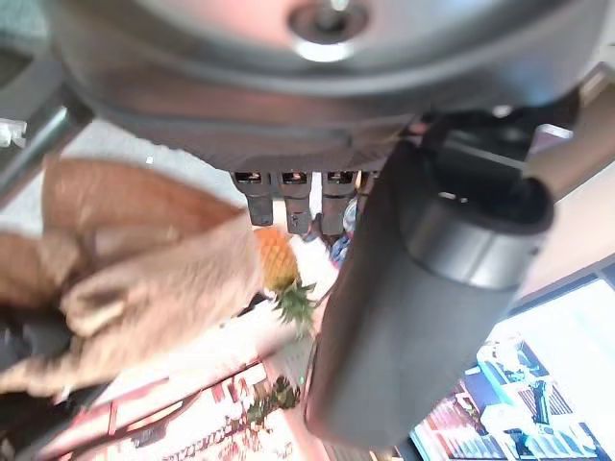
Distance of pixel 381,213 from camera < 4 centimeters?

Nope.

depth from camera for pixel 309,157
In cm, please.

8.2

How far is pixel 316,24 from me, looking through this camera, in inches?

1.7

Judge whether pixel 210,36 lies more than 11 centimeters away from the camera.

Nope.

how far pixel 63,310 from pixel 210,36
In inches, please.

7.1

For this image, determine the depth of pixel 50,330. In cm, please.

15.2

